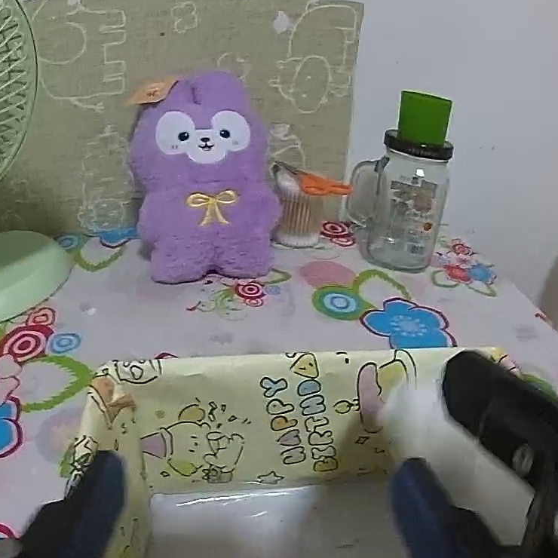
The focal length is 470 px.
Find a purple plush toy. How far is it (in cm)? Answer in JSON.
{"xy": [197, 152], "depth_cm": 40.1}
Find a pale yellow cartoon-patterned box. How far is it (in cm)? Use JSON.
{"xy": [298, 418], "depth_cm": 20.9}
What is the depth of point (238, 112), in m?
0.423
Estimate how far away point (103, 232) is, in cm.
51.7
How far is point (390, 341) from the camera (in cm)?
37.4
